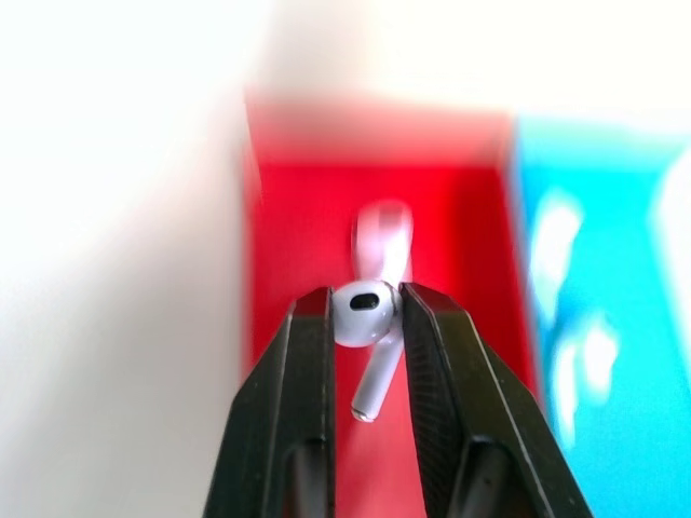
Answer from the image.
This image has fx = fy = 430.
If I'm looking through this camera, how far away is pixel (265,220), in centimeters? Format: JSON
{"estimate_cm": 15.4}
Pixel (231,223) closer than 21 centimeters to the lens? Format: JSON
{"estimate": true}
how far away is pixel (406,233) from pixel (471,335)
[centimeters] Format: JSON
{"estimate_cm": 8.1}
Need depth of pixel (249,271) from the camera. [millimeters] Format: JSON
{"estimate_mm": 152}
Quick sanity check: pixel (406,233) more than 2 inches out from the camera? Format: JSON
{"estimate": true}
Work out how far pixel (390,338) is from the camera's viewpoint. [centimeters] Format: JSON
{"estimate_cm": 10.4}
